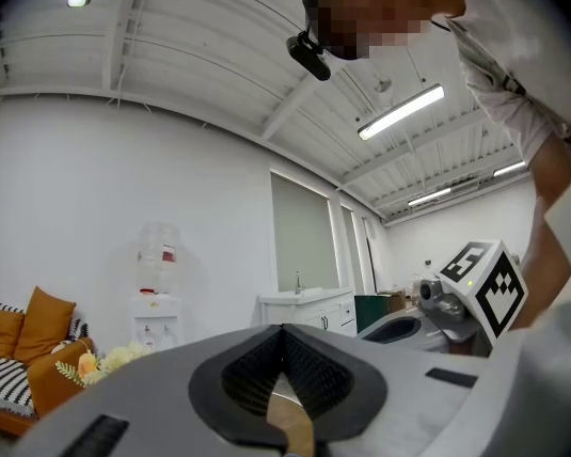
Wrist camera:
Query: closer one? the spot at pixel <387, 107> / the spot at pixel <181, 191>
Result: The spot at pixel <181, 191>
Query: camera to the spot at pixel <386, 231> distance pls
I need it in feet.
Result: 16.3 feet
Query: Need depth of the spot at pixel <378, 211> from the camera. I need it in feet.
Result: 14.7 feet
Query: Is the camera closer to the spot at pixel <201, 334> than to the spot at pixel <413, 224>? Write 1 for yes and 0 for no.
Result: 1
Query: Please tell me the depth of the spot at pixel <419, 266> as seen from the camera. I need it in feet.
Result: 13.1 feet
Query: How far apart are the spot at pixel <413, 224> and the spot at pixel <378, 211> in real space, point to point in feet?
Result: 4.3 feet
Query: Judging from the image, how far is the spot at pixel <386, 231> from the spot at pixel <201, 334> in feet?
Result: 18.8 feet
